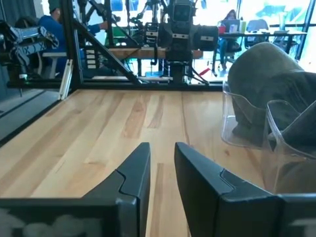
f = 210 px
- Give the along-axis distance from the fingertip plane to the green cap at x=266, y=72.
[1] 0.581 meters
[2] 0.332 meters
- [2]
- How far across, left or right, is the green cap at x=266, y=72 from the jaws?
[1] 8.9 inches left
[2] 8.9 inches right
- [2]
